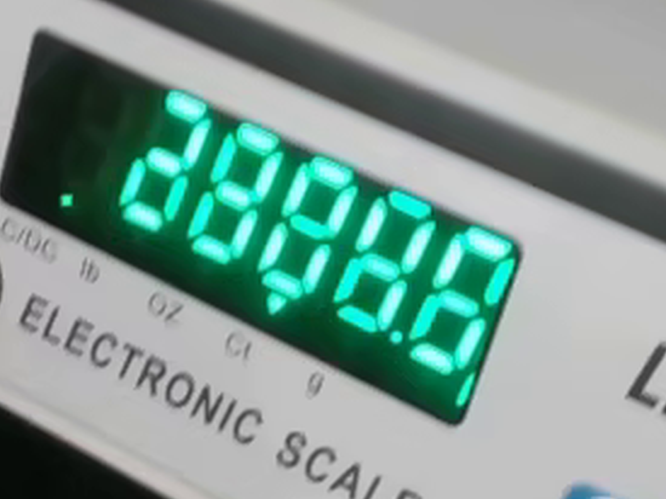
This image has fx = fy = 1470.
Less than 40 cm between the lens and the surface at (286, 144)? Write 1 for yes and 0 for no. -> 1
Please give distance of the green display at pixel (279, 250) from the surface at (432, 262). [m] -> They're about 0.022 m apart.
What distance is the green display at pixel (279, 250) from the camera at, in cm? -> I'd estimate 19.4 cm.
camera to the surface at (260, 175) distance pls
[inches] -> It's roughly 7.7 in from the lens.
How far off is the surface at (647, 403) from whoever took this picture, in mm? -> Looks like 172 mm.
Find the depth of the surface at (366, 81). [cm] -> Somewhere near 18.7 cm.
